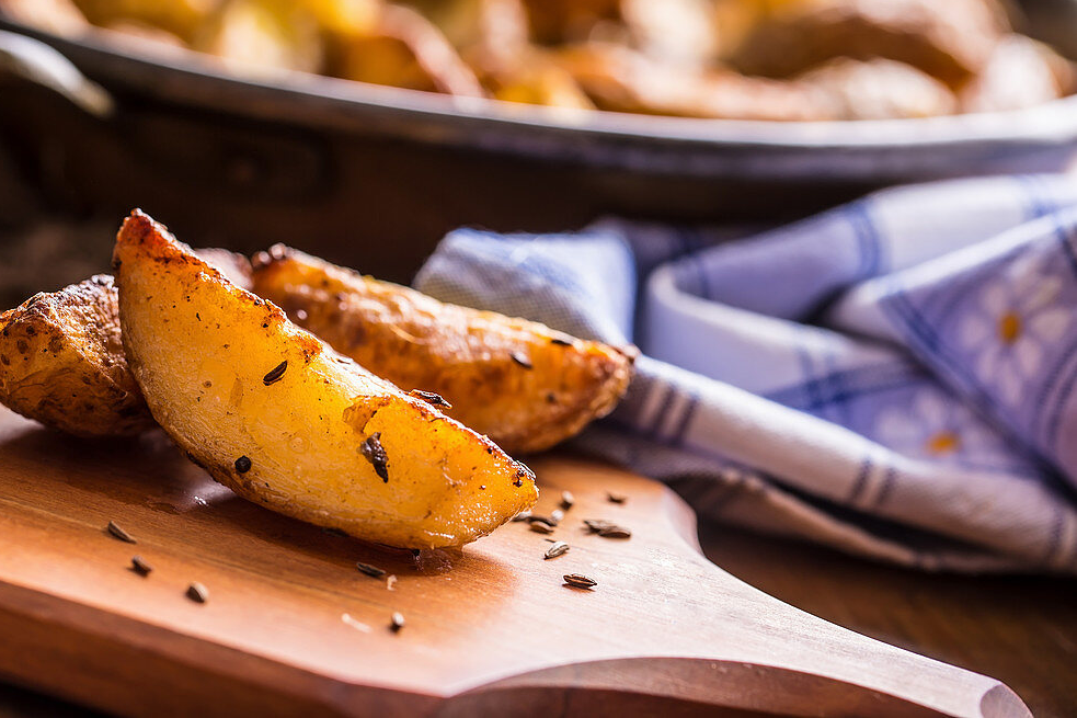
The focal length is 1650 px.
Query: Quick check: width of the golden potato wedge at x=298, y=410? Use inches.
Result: 1.1 inches.
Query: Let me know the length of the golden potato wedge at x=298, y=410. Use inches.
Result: 3.1 inches.
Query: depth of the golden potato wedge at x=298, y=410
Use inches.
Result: 11.0 inches.
